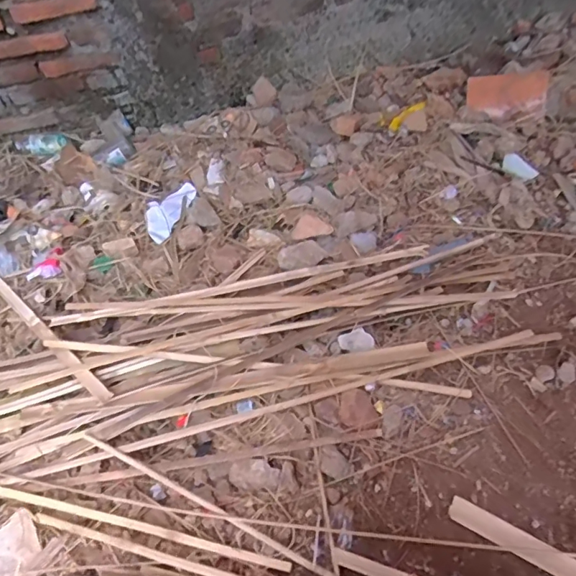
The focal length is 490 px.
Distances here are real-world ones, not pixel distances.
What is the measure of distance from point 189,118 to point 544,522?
1.31 metres

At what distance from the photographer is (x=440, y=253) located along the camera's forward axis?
105.8 centimetres

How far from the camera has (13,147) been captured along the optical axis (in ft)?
4.55

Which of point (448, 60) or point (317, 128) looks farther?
point (448, 60)

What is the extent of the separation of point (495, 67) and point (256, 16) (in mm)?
833

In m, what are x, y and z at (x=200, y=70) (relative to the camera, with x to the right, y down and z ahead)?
(-0.250, -0.620, 1.404)

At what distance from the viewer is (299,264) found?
3.395 feet

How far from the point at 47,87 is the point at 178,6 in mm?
416

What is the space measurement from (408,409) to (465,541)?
0.703 ft

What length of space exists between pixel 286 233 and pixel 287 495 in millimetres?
570

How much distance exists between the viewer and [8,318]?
105.5 centimetres

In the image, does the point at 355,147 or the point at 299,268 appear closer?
the point at 299,268

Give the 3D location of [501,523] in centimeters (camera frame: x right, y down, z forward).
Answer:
(31.9, 35.2, 73.6)

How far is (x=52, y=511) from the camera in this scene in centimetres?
79.0

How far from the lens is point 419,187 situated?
117.4cm

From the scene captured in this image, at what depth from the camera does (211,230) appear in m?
1.15

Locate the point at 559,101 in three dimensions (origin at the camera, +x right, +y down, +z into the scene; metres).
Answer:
(0.709, -0.486, 1.289)

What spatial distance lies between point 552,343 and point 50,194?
1.22m

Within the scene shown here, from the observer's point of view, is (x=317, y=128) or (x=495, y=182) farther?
(x=317, y=128)

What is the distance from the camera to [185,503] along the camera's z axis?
82.2cm

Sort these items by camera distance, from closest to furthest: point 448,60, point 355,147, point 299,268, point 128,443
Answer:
point 128,443, point 299,268, point 355,147, point 448,60

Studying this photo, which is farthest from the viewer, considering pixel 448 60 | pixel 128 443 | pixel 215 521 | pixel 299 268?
pixel 448 60

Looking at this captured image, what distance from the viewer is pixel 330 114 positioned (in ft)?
4.78
